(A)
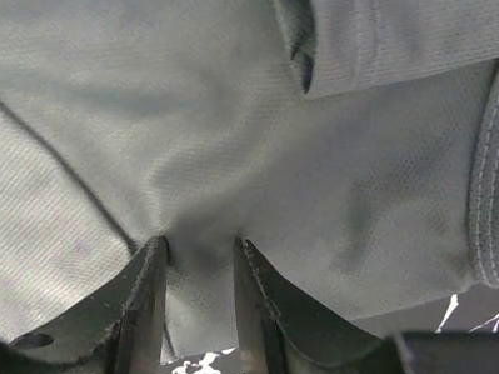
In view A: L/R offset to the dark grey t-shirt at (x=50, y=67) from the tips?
Estimate: 40 mm left.
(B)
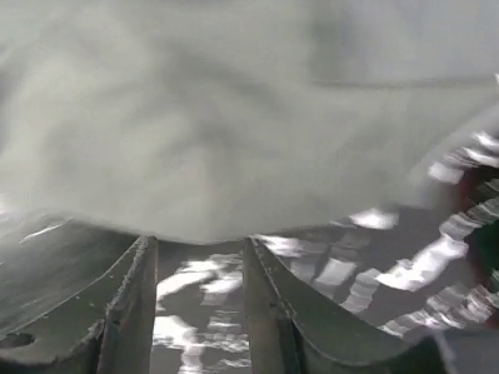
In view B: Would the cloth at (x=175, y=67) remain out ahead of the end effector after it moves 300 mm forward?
no
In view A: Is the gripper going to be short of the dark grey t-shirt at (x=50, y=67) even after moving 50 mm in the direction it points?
no
